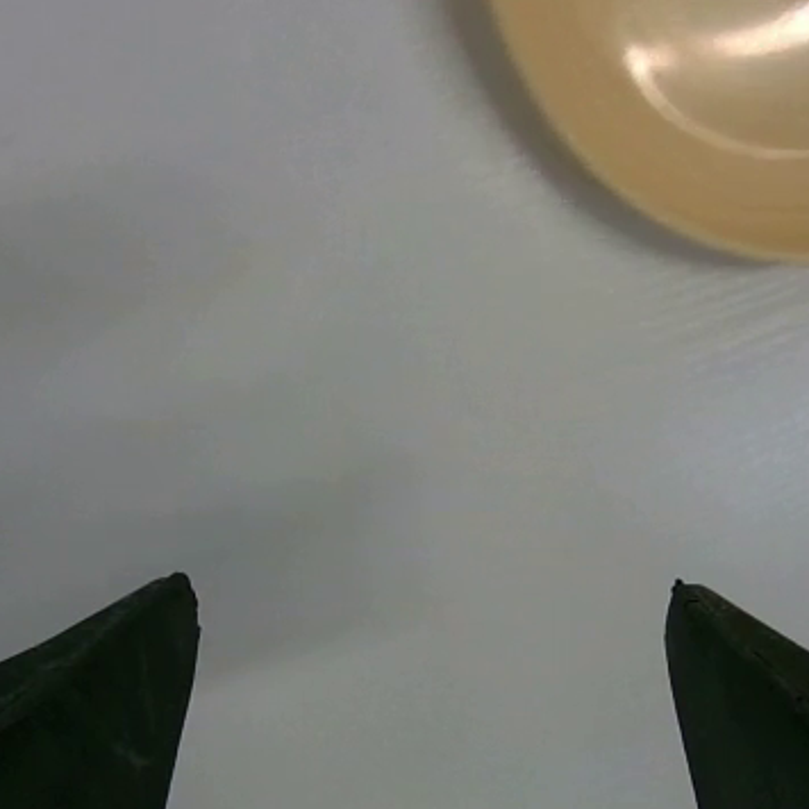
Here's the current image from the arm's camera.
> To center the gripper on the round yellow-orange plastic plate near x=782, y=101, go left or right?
My answer: right.
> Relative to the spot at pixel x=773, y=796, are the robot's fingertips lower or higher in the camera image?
The robot's fingertips are higher in the camera image.
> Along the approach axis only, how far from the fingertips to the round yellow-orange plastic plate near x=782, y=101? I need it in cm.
16.8 cm.
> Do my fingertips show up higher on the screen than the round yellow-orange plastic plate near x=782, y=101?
No.
